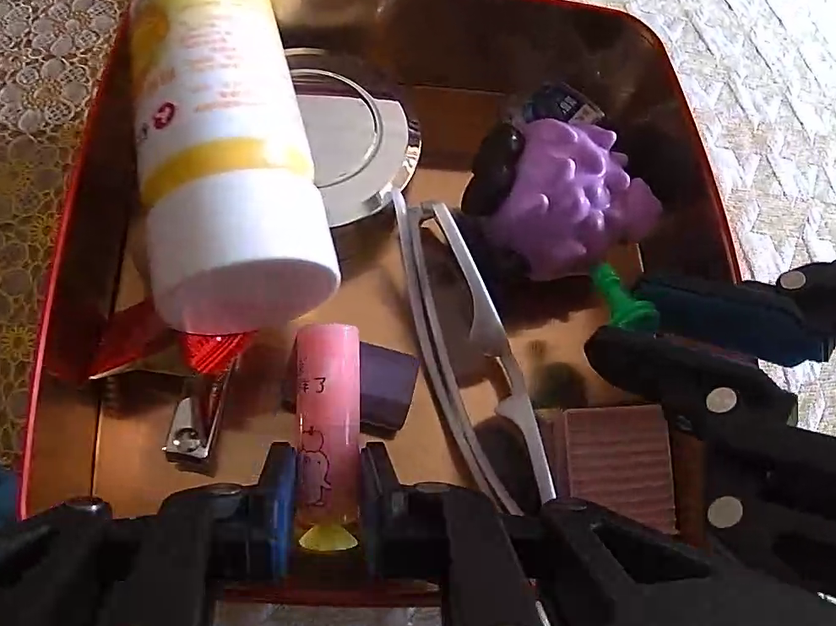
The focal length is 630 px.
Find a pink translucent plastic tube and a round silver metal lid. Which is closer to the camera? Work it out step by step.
Pink translucent plastic tube: at (327, 412), depth ≈ 15.0 cm
Round silver metal lid: at (359, 143), depth ≈ 19.7 cm
Compare the depths: 15.0 < 19.7
Answer: pink translucent plastic tube
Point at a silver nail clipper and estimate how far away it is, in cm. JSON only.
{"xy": [198, 421], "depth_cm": 17.4}
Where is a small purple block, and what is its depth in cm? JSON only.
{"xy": [388, 387], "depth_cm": 17.7}
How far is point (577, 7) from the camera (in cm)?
18.8
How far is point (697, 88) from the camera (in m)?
0.260
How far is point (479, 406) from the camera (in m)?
0.194
